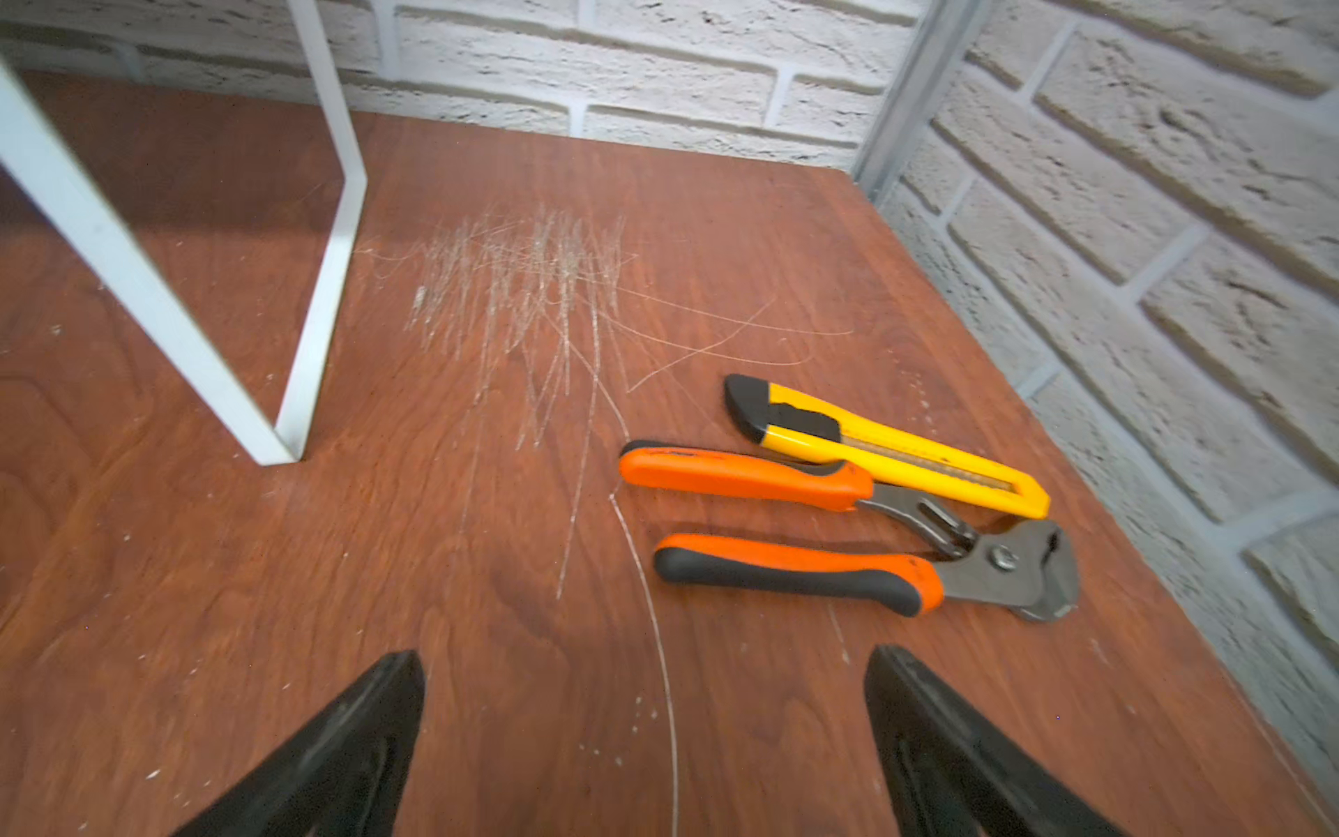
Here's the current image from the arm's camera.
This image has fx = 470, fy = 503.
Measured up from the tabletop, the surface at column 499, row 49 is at 1.7 in.
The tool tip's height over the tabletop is 2.6 in.
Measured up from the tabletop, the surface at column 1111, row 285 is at 2.3 in.
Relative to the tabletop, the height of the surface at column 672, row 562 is 0.7 in.
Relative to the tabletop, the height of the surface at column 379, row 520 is 0.0 in.
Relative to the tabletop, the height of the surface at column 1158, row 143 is 4.6 in.
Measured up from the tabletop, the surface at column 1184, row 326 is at 2.7 in.
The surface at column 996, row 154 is 2.8 in above the tabletop.
